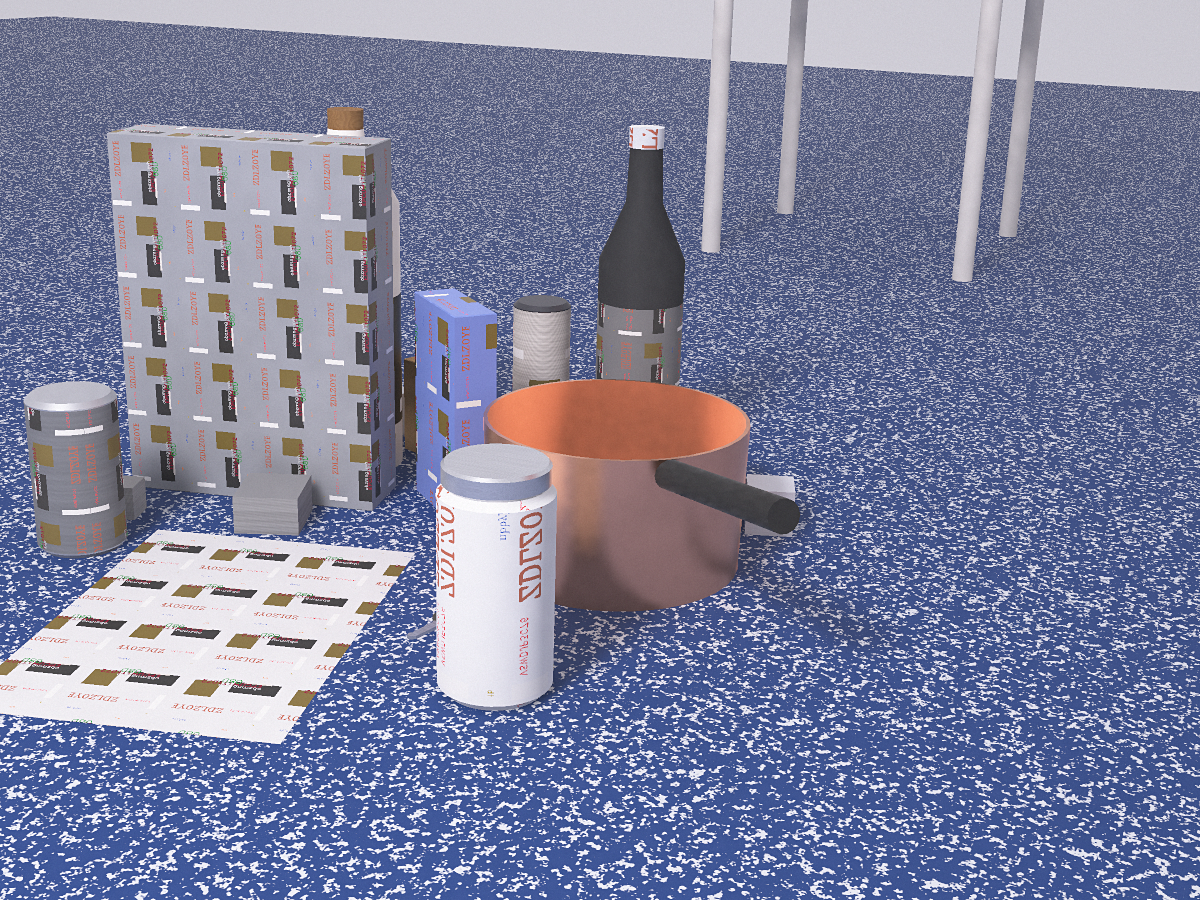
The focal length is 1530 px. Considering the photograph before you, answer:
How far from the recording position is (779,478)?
125.4 cm

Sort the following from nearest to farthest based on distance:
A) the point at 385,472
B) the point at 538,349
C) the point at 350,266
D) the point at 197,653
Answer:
the point at 197,653 → the point at 350,266 → the point at 385,472 → the point at 538,349

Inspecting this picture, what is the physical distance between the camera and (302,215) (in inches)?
46.91

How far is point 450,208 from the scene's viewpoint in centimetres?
259.0

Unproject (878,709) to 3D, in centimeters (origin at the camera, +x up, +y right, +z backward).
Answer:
(-16.4, 17.6, -96.6)

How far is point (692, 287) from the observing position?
2078mm

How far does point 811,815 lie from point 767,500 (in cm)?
18.5

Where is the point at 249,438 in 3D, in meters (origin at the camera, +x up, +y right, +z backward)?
(0.009, -0.289, -1.263)

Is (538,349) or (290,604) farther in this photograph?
(538,349)

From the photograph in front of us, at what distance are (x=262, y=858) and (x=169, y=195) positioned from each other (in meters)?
0.61

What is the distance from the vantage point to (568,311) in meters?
1.40

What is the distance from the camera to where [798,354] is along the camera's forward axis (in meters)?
1.77

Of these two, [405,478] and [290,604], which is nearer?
[290,604]

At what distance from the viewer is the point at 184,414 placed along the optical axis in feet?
4.16

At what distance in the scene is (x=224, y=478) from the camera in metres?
1.28

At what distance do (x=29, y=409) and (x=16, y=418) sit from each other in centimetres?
37.1

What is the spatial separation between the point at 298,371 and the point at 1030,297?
1.19m
